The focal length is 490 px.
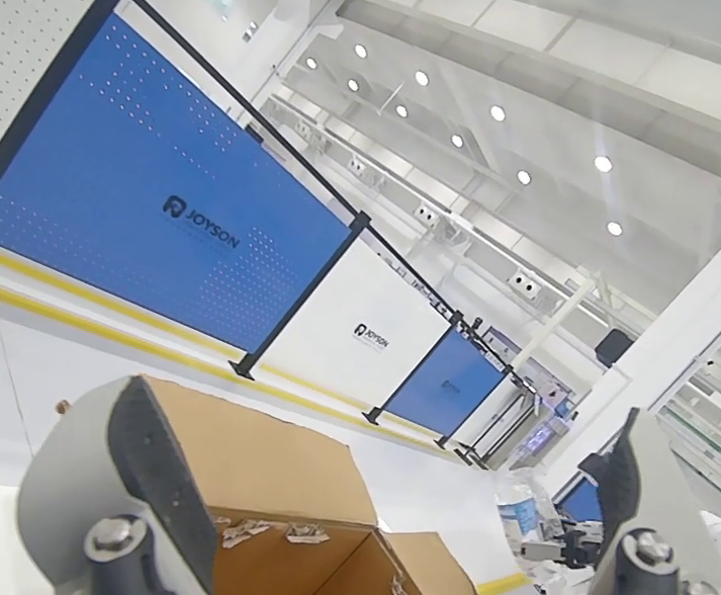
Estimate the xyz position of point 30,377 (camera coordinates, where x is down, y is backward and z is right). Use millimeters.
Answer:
(263, -1619, -1099)

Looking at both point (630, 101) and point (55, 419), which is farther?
point (630, 101)

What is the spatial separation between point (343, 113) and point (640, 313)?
688.9 cm

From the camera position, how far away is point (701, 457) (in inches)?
309.04

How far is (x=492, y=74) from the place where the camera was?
369.85 inches

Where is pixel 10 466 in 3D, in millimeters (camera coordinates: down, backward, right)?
(447, -1260, -944)

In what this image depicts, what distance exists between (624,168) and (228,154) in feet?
26.105

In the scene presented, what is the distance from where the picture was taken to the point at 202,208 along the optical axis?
2.278m

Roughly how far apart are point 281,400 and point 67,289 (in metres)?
1.309

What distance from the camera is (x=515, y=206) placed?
9.442 metres

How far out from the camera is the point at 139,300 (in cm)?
231.2

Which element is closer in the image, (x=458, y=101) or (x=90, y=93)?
(x=90, y=93)

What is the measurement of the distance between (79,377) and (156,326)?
0.731m

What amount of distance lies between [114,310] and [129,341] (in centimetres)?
19.9

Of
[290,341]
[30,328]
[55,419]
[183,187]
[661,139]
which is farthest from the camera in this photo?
[661,139]

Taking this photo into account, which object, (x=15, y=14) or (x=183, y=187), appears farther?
(x=183, y=187)

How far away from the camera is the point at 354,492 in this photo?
0.561m

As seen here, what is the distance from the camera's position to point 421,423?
438.3 cm

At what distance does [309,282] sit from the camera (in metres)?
2.793

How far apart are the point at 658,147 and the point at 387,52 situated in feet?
17.707

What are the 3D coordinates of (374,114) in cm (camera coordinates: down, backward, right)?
(-360.6, -1044.2, 30.1)

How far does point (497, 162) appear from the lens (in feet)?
31.473

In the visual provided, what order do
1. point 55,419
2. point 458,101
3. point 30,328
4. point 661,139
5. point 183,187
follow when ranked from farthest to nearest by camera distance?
point 458,101 > point 661,139 > point 183,187 > point 30,328 > point 55,419
